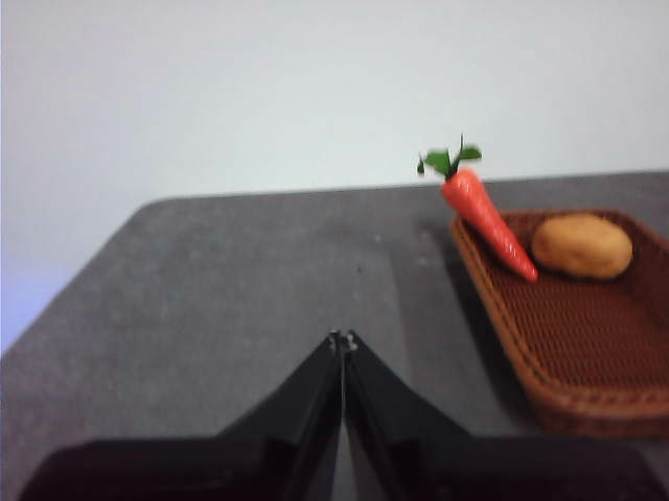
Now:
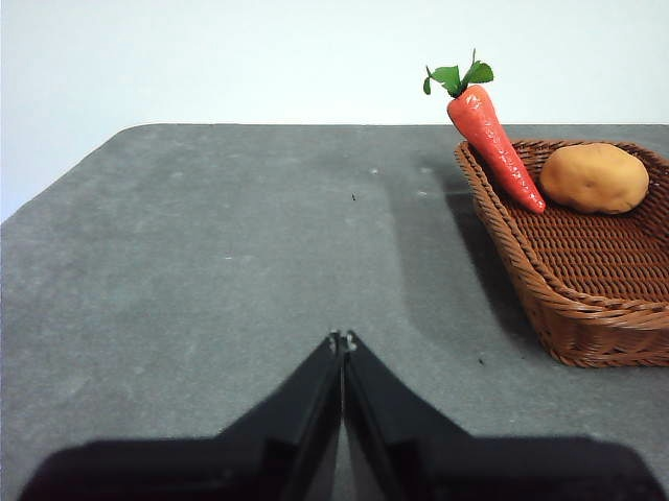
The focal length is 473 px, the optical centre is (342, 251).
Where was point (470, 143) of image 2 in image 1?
[463, 219]
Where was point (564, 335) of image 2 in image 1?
[555, 418]
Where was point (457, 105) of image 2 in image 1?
[449, 188]
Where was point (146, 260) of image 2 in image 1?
[172, 348]
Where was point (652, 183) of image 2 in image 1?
[636, 250]
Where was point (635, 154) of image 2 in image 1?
[618, 223]
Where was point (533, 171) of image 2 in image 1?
[525, 240]
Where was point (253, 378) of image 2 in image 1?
hidden
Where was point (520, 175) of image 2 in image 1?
[511, 248]
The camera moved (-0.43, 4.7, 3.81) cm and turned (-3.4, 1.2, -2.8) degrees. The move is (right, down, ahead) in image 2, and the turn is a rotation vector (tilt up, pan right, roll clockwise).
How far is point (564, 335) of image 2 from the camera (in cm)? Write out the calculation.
Match in image 1: (555, 418)
Lens distortion: small
Without the rotation = (555, 418) rotated by (3.4, -1.2, 2.8) degrees = (532, 395)
Parallax in y = 395 − 335 = 60 px
Pixels from centre = 395 − 251 = 144 px
Depth = (focal length × move down − pixels from centre × move ahead) ÷ parallax = (473 × 4.7 − 144 × 3.81) ÷ 60 = (2223.1 − 548.64) ÷ 60 = 1674.46 ÷ 60 = 27.9 cm
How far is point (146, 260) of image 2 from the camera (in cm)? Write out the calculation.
Match in image 1: (172, 348)
Lens distortion: small
Without the rotation = (172, 348) rotated by (3.4, -1.2, 2.8) degrees = (159, 311)
Parallax in y = 311 − 260 = 51 px
Pixels from centre = 311 − 251 = 60 px
Depth = (focal length × move down − pixels from centre × move ahead) ÷ parallax = (473 × 4.7 − 60 × 3.81) ÷ 51 = (2223.1 − 228.6) ÷ 51 = 1994.5 ÷ 51 = 39.1 cm
